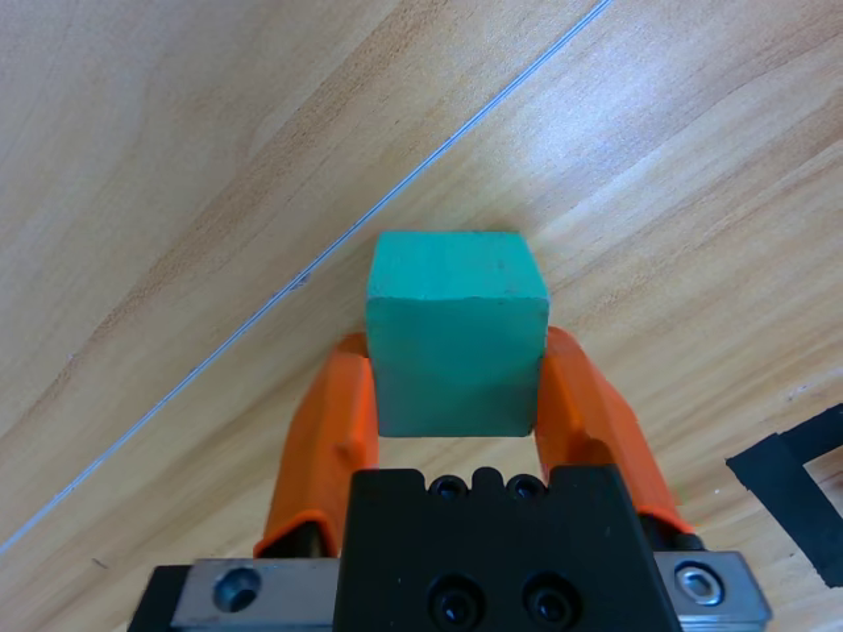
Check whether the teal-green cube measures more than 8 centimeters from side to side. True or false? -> false
